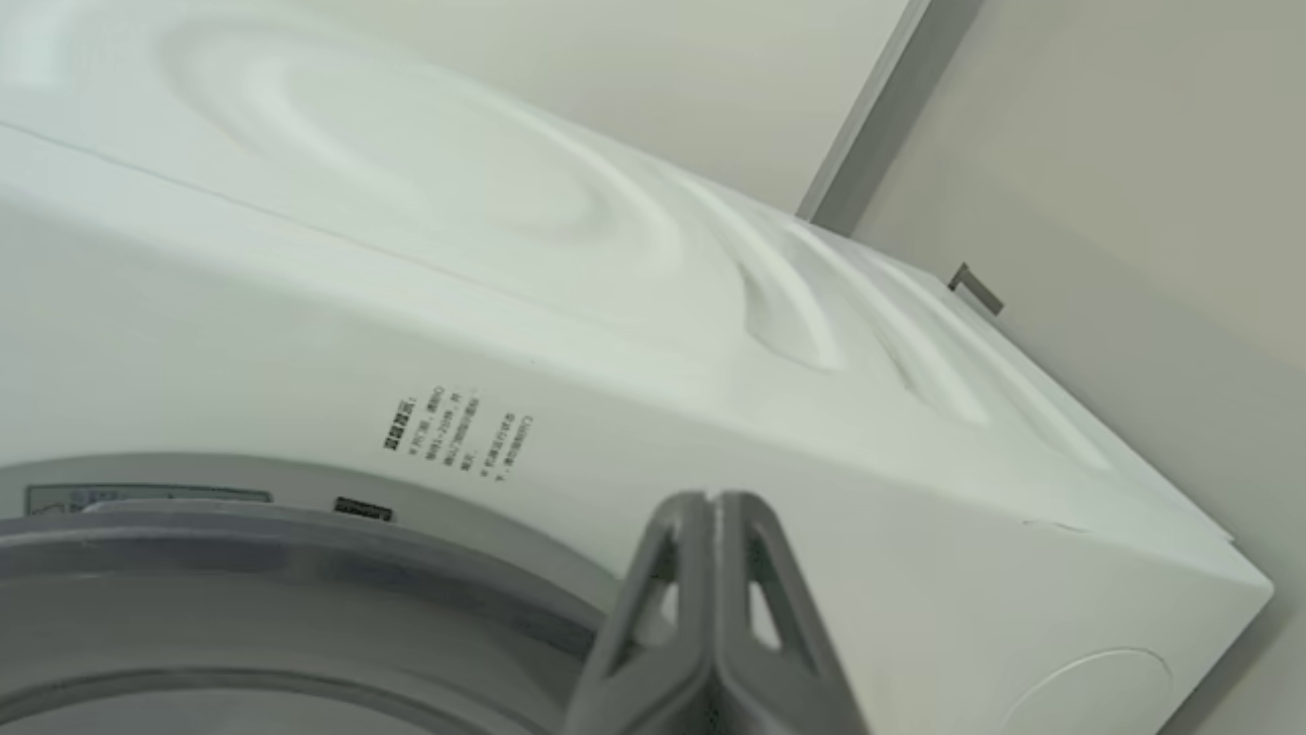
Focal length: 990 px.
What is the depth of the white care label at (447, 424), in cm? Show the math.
Physical span ≈ 4.2 cm
Edge pixels: (394, 407), (522, 449)
Span in the image = √((522 - 394)² + (449 - 407)²) = 135 px
Distance from the camera = focal length × physical span / span in the image = 990 × 4.2 / 135 = 30.8 cm
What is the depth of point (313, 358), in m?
0.300
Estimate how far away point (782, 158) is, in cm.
84.6
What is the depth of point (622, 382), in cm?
31.8
